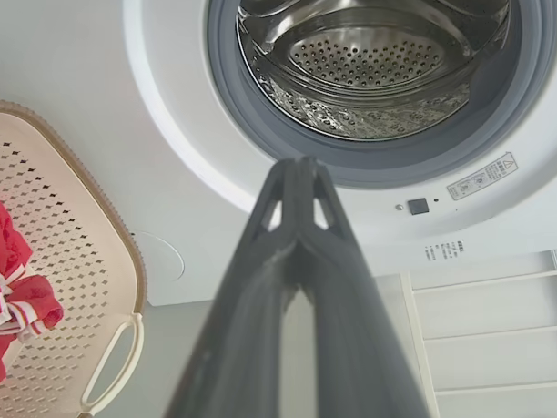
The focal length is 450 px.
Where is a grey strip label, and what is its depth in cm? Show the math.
Location: (504, 166)
Edge pixels: (450, 196), (514, 160)
Apparent size = √((514 - 450)² + (196 - 160)²) = 73 px
Real size ≈ 8.4 cm
Distance = focal length · real size / apparent size = 450 · 8.4 / 73 = 51.8 cm
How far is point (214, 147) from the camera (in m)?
0.540
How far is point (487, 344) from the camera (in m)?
1.871
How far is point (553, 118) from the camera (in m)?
0.465
